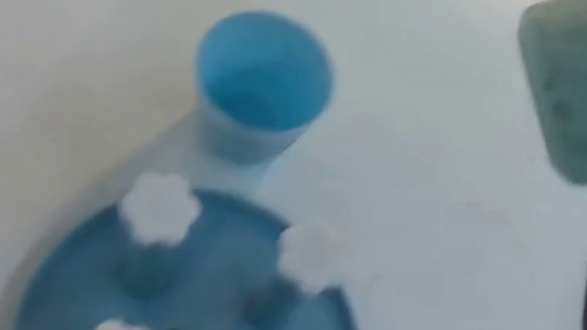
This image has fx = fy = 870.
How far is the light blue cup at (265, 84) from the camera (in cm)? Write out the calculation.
Real size ~ 9.1 cm
Edges: (265, 12), (265, 159)
Size in the image = 159 - 12 = 147 px
Distance from the camera = focal length * real size / size in the image = 870 * 9.1 / 147 = 53.9 cm
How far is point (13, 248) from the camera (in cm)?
50.2
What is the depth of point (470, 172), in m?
0.594
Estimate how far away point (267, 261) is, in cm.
52.4
